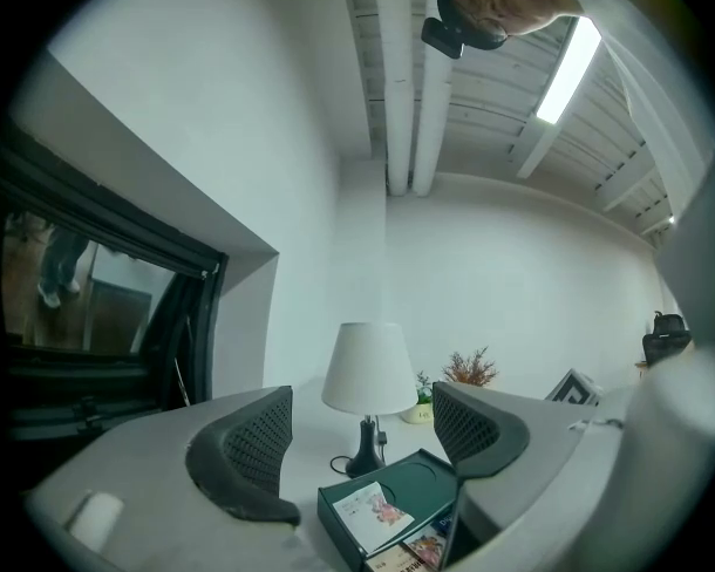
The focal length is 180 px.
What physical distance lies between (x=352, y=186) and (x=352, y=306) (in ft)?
3.307

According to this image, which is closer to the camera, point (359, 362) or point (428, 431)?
point (359, 362)

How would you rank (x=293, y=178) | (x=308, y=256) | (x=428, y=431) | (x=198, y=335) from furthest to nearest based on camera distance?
(x=308, y=256) > (x=293, y=178) > (x=198, y=335) > (x=428, y=431)

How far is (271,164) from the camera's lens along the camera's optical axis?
1.729ft

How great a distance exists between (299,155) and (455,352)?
1552 mm

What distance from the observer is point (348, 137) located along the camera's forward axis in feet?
4.014

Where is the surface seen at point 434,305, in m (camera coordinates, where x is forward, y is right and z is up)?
(1.265, 0.580, -0.144)

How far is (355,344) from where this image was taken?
324 mm

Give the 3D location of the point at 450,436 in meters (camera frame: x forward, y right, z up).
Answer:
(0.062, 0.045, -0.072)

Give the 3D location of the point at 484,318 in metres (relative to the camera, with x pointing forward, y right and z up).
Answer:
(1.178, 0.982, -0.242)

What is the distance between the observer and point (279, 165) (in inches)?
22.58

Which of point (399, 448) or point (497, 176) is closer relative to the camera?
point (399, 448)

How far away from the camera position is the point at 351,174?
4.678 ft

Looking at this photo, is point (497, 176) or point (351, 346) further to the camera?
point (497, 176)

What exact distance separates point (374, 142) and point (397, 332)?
1.887 meters

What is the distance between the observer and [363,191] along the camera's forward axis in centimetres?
137.6

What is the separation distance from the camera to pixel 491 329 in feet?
3.760

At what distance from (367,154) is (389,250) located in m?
0.914

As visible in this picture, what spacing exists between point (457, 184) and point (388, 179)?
0.713 metres

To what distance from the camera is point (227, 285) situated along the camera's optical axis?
2.087ft

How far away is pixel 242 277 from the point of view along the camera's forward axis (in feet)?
2.080

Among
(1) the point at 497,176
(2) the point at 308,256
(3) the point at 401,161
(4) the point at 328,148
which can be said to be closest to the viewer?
(2) the point at 308,256

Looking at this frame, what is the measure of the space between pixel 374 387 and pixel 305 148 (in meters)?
1.034
